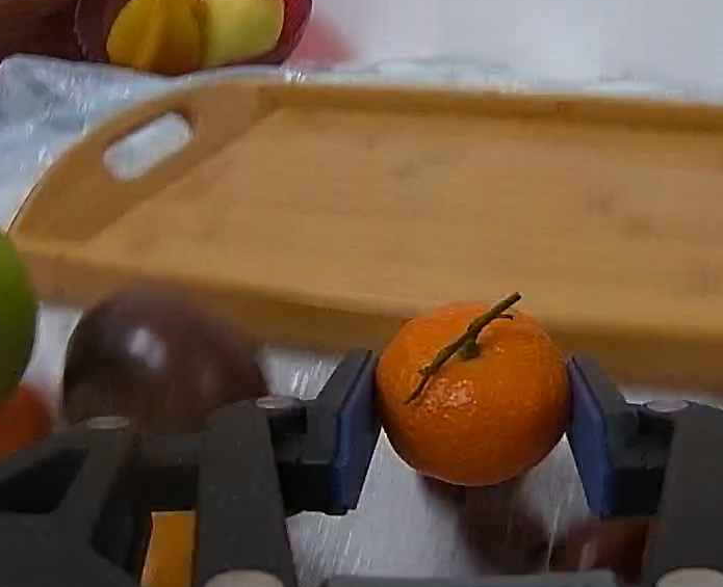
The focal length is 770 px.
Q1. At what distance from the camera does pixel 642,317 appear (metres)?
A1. About 0.22 m.

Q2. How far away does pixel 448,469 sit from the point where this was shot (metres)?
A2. About 0.13 m.

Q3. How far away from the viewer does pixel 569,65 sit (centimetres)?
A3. About 72 cm.

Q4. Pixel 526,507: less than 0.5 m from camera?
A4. Yep.

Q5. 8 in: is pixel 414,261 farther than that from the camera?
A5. Yep.

